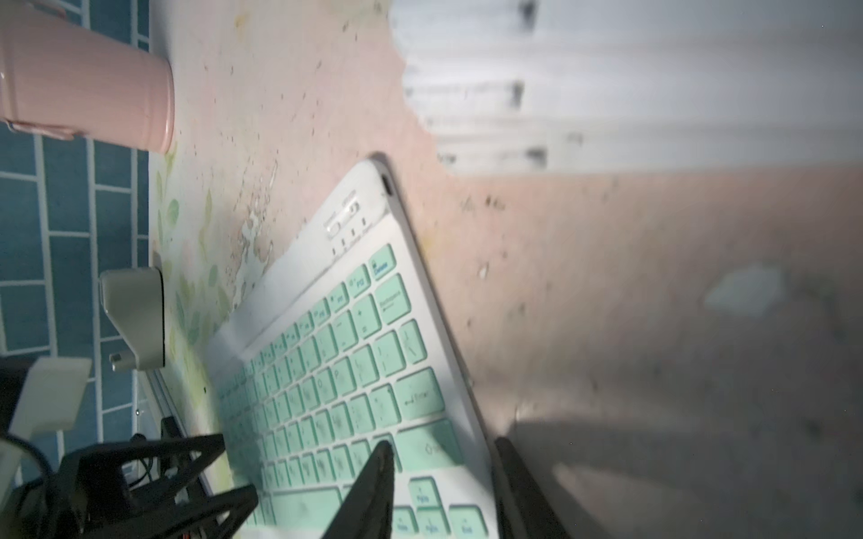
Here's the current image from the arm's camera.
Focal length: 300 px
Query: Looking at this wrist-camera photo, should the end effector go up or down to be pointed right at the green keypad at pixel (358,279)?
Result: Up.
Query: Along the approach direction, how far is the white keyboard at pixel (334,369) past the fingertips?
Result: Around 4.8 centimetres.
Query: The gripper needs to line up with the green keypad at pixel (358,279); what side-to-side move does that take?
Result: Left: 3.4 centimetres.
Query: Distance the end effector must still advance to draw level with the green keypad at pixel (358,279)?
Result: Around 5.2 centimetres.
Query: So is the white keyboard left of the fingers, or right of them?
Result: Left.
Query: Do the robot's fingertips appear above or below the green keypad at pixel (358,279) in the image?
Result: Below.
